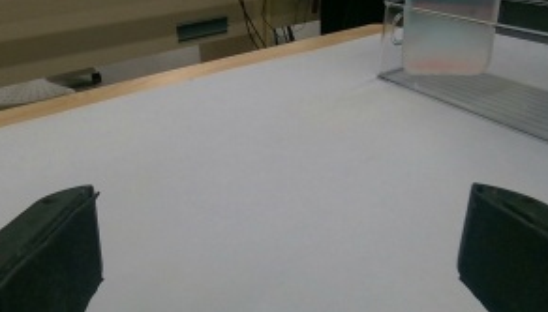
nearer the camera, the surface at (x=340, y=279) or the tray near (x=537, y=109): surface at (x=340, y=279)
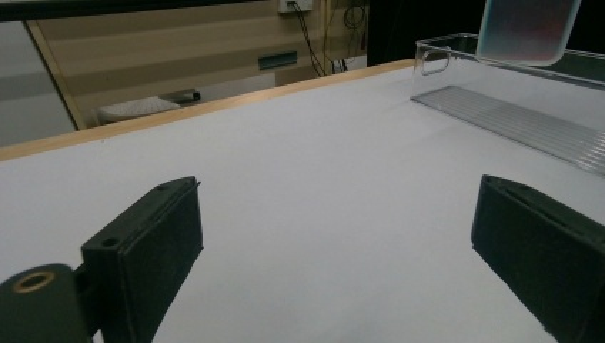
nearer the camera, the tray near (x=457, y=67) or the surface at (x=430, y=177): surface at (x=430, y=177)
